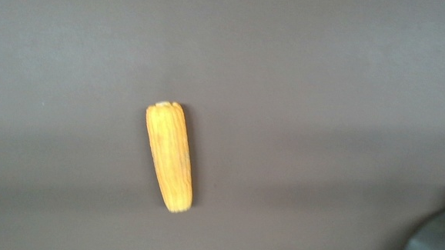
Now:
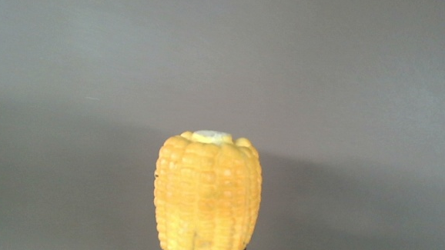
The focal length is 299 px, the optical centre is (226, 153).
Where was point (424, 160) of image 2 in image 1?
[259, 96]
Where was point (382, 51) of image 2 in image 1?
[212, 33]
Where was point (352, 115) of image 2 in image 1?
[206, 78]
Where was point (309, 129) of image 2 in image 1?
[181, 93]
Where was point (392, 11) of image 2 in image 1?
[211, 6]
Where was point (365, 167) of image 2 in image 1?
[224, 109]
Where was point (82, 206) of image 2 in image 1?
[55, 177]
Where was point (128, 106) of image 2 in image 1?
[66, 105]
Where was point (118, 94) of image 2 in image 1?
[57, 99]
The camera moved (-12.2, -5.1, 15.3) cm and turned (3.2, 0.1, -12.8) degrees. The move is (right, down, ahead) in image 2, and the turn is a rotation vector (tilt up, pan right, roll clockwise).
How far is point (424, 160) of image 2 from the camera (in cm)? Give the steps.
In image 1: (259, 96)
Lens distortion: small
Without the rotation = (259, 96) rotated by (-3.2, -0.1, 12.8) degrees = (268, 122)
Shift in x = 268 - 424 = -156 px
Pixels from centre = 268 - 226 = 42 px
Depth = (focal length * move right - pixels from centre * move ahead) / shift = (299 * (-12.2) - 42 * 15.3) / (-156) = (-3647.8 - 642.6) / (-156) = -4290.4 / (-156) = 27.5 cm
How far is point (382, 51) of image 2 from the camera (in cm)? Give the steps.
In image 1: (212, 33)
Lens distortion: small
Without the rotation = (212, 33) rotated by (-3.2, -0.1, 12.8) degrees = (236, 52)
Shift in x = 236 - 382 = -146 px
Pixels from centre = 236 - 226 = 10 px
Depth = (focal length * move right - pixels from centre * move ahead) / shift = (299 * (-12.2) - 10 * 15.3) / (-146) = (-3647.8 - 153) / (-146) = -3800.8 / (-146) = 26.0 cm
